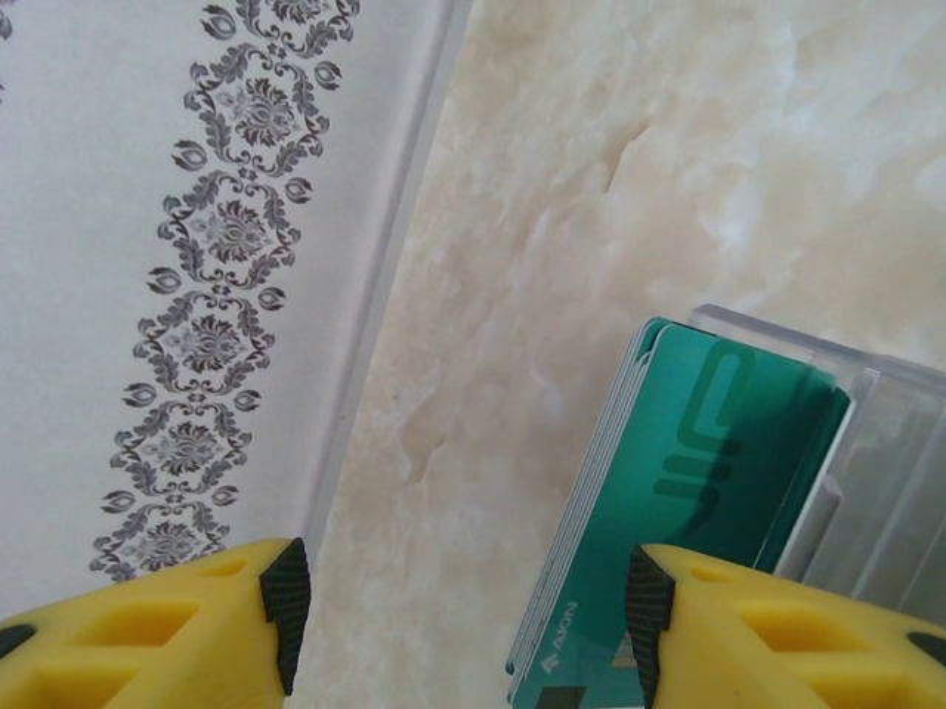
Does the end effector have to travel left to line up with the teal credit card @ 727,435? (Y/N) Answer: N
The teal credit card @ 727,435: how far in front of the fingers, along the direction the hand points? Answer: 0.036 metres forward.
